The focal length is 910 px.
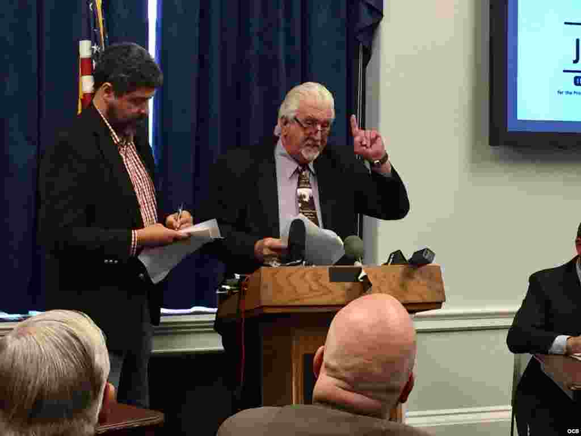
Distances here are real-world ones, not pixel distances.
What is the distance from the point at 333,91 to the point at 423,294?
1664 millimetres

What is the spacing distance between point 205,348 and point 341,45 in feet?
5.27

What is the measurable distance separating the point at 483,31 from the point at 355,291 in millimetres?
2320

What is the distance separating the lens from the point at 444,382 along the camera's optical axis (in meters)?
4.66

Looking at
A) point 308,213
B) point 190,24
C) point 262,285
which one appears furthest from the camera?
point 190,24

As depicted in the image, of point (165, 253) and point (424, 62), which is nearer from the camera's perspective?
point (165, 253)

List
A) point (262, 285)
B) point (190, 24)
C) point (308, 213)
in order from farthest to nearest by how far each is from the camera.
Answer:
point (190, 24) → point (308, 213) → point (262, 285)

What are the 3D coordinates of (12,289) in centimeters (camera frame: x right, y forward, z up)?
(-115, 376, -30)

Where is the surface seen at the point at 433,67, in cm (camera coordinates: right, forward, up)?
(73, 464, 77)

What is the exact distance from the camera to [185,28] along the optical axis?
13.4 feet

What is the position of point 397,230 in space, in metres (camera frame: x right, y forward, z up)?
(0.54, 4.59, -0.06)

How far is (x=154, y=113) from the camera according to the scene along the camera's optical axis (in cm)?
408

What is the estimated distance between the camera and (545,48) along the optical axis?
473 cm

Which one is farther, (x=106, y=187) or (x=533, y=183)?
(x=533, y=183)

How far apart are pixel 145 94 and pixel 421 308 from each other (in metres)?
1.19

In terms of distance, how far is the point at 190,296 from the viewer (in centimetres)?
410

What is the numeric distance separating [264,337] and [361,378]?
5.18ft

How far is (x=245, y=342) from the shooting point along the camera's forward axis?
329cm

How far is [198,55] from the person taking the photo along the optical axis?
4.16 m

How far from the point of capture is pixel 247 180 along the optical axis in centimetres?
347

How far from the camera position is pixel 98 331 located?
58.7 inches

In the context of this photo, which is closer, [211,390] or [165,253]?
[165,253]

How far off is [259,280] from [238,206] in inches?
26.0
